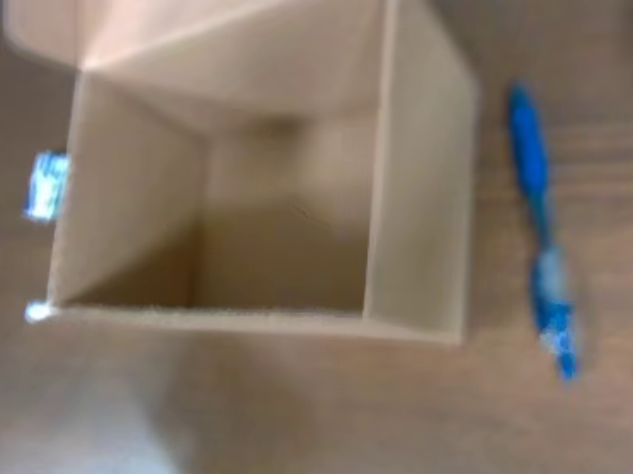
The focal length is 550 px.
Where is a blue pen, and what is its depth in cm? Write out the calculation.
Position in the image: (540, 230)
Edge pixels: (515, 84), (564, 378)
Size in the image = √((564 − 515)² + (378 − 84)²) = 298 px
Physical size ≈ 14.4 cm
Distance = focal length × physical size / size in the image = 550 × 14.4 / 298 = 26.6 cm
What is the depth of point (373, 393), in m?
0.296
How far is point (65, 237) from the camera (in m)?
0.291
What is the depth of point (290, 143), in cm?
34.3
